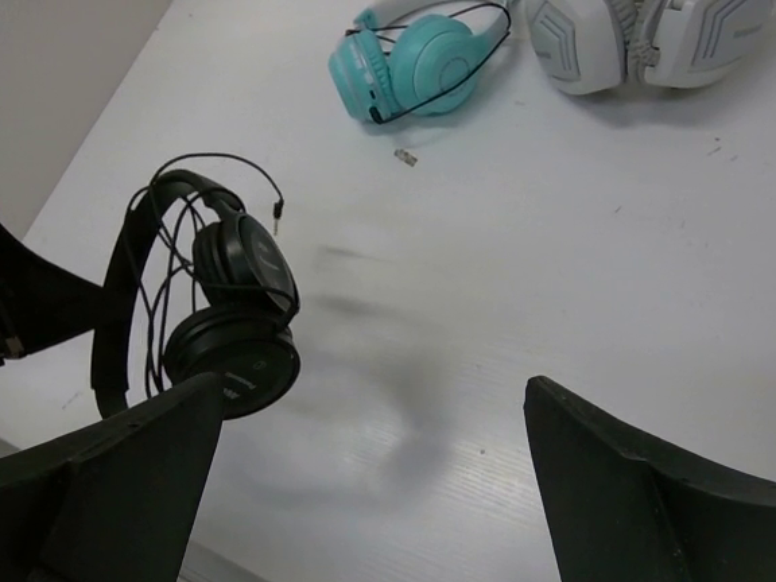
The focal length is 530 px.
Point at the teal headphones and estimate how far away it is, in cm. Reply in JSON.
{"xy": [426, 77], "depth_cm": 45.9}
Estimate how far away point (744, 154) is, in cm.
38.0
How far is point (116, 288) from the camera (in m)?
0.36
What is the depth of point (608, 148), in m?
0.43
